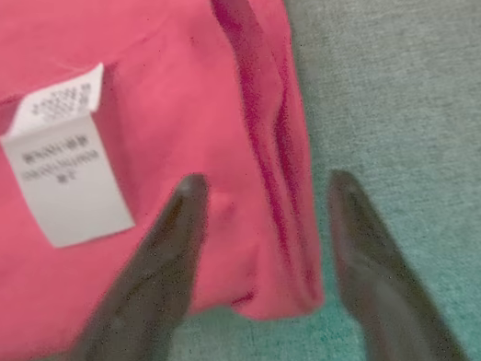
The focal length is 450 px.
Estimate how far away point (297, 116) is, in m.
0.145
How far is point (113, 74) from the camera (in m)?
0.164
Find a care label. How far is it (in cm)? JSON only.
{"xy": [53, 146], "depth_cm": 13.0}
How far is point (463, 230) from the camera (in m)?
0.128
